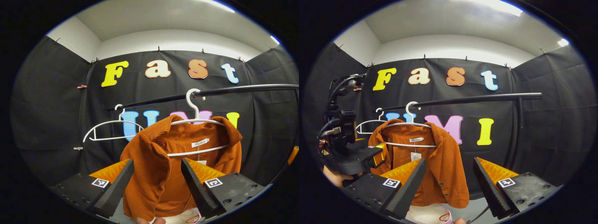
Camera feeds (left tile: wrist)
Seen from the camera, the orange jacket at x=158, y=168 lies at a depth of 17.6 cm.
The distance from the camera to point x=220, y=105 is 65.8 cm.
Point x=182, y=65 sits 79.0 cm from the camera.
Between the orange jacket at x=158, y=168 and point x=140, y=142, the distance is 7.4 cm.
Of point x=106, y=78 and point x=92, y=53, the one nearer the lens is point x=106, y=78.
